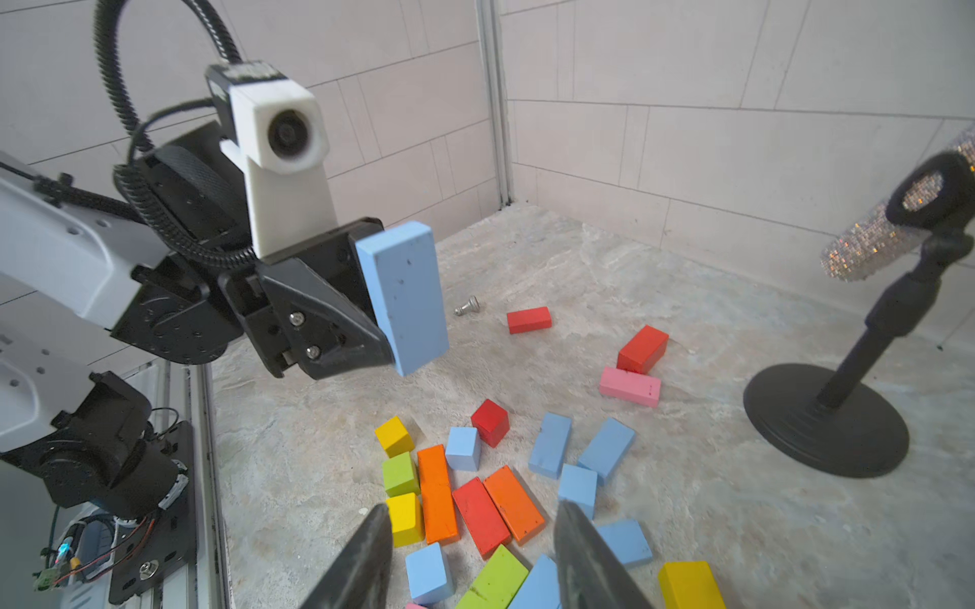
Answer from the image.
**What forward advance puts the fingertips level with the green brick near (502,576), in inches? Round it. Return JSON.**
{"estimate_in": 4}

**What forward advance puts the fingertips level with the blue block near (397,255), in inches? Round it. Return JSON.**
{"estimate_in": 3}

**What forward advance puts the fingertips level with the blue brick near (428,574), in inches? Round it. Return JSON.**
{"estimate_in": 4}

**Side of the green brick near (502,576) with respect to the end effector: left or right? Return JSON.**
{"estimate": "right"}

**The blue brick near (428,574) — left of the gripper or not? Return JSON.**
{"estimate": true}

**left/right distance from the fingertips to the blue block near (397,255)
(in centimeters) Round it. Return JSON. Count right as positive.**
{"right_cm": -3}

